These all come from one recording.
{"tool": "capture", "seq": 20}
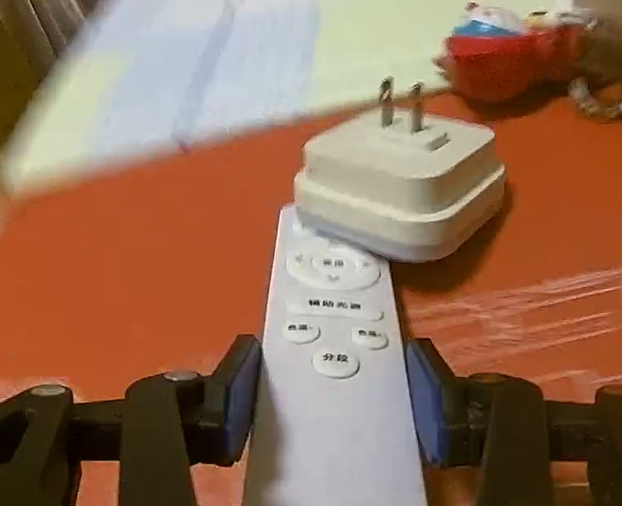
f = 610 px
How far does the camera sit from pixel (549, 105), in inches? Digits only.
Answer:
10.1
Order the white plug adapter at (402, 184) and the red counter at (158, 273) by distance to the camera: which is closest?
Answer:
white plug adapter
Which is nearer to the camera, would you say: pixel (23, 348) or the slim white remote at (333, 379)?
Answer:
slim white remote at (333, 379)
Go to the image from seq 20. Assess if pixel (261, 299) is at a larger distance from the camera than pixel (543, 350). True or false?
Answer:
true
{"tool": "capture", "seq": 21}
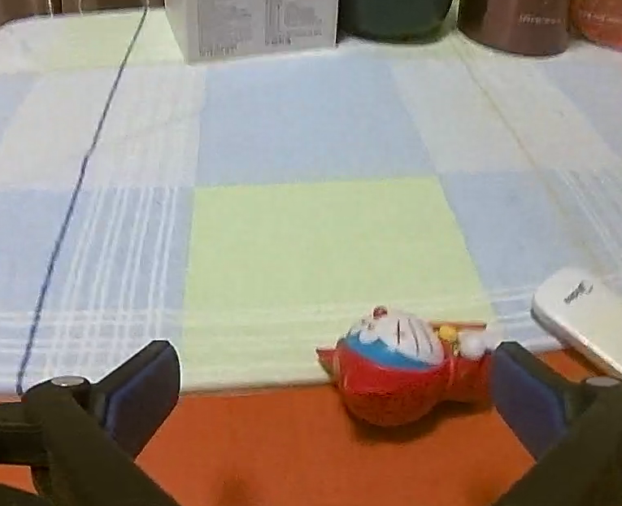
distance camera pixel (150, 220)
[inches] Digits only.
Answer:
12.9
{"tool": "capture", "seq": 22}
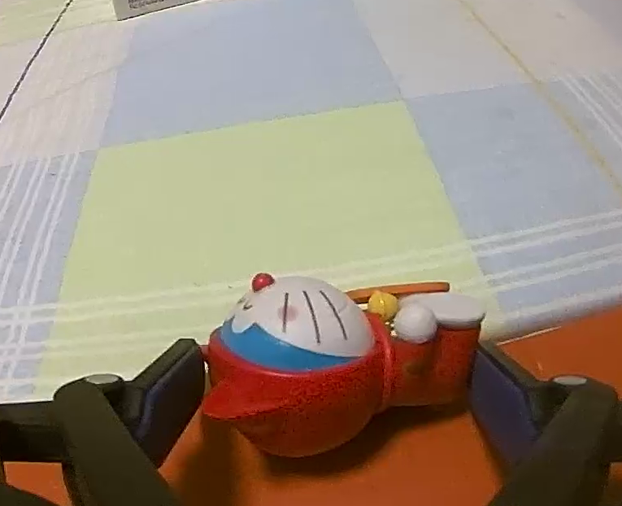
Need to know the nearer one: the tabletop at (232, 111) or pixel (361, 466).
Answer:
pixel (361, 466)
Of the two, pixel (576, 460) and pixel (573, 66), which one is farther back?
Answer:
pixel (573, 66)
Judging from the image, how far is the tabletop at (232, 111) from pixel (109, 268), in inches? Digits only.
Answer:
4.3
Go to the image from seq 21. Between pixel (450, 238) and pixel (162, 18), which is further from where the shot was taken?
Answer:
pixel (162, 18)
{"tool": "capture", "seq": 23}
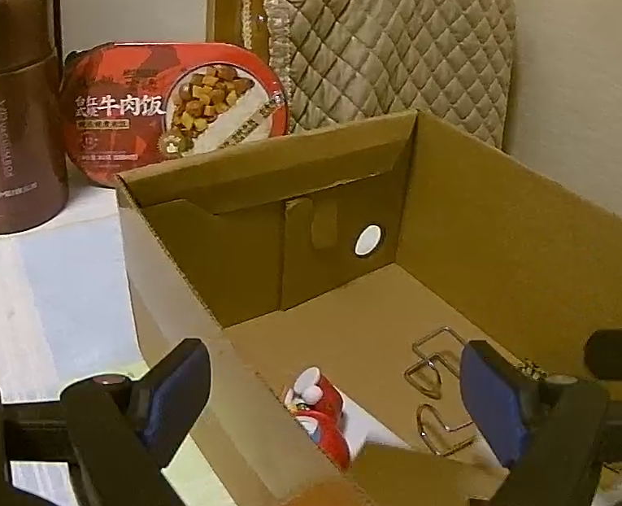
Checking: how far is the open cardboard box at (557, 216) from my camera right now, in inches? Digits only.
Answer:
12.9
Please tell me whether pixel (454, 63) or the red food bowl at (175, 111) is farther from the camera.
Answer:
pixel (454, 63)
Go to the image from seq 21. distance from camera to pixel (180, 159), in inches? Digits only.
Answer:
14.6
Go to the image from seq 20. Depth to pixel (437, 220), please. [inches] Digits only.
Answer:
6.8
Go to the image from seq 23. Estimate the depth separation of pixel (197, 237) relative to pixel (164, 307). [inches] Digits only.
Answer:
2.8
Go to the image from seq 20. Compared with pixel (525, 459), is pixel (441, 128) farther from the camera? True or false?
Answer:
true
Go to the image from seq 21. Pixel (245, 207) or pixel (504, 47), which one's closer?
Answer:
pixel (245, 207)
